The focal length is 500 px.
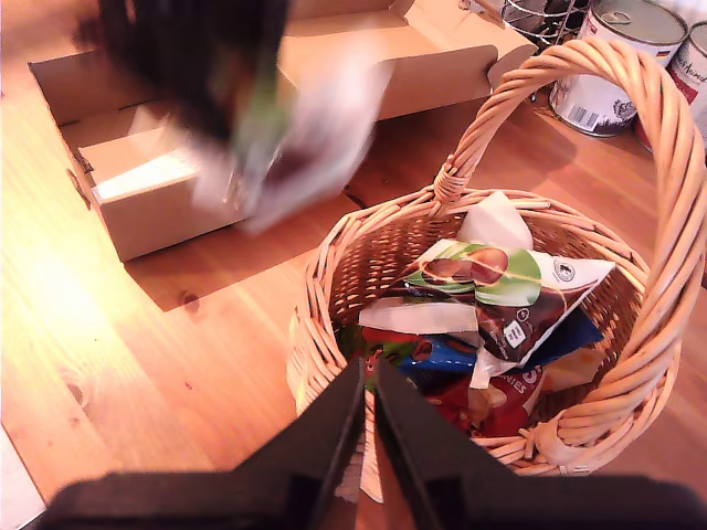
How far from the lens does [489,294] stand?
0.815 feet

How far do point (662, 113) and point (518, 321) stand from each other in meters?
0.111

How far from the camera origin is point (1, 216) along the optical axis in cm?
42.6

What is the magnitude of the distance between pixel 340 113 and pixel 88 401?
0.264 m

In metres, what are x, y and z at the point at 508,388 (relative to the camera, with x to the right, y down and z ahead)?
(0.088, 0.072, 0.299)

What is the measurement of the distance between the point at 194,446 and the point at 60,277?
18.1cm

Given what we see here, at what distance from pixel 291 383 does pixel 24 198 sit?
299 millimetres

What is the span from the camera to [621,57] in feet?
0.632

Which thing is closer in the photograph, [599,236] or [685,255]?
[685,255]

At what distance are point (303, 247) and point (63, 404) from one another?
0.697ft

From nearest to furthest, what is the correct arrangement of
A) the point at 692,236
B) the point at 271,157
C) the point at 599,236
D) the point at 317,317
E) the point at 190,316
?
the point at 692,236
the point at 271,157
the point at 317,317
the point at 599,236
the point at 190,316

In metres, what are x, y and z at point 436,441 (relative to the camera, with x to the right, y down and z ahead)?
(0.013, 0.030, 0.088)

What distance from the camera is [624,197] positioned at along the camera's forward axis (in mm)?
527

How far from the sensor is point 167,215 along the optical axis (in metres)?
0.382

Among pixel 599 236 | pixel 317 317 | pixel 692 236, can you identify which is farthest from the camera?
pixel 599 236

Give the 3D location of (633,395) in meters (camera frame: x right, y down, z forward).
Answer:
(0.100, 0.047, 0.185)

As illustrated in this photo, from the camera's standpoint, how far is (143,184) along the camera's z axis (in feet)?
1.511

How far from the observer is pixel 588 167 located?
550 millimetres

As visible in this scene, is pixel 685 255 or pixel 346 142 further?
pixel 346 142

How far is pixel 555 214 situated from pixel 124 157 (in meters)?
0.390

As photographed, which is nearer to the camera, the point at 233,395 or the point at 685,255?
the point at 685,255

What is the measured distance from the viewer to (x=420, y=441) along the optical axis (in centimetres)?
8.8

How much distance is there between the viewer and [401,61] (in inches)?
15.80
